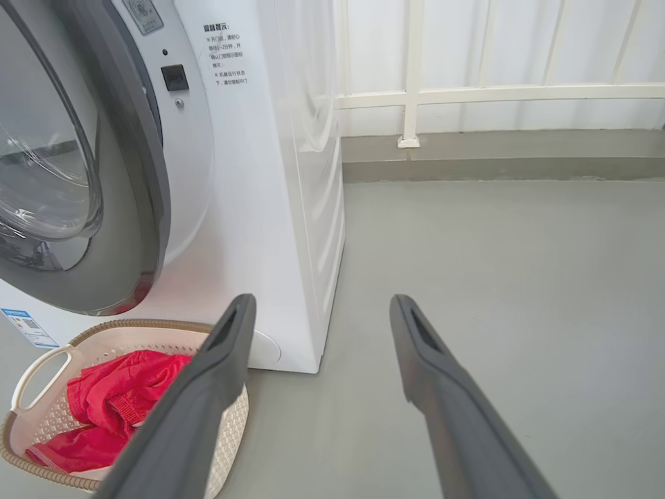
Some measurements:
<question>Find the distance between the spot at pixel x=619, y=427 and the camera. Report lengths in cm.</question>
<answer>Looks like 47.8 cm.</answer>
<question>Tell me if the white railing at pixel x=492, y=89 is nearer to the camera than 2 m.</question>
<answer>yes</answer>
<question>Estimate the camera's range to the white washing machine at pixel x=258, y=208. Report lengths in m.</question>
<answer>0.380 m from the camera.</answer>
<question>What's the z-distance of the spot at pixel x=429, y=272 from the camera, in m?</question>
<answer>Depth: 0.813 m.</answer>
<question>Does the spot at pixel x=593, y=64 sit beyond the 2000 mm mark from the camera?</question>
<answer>no</answer>
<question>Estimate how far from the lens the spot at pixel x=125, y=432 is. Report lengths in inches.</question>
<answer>I'd estimate 17.2 in.</answer>
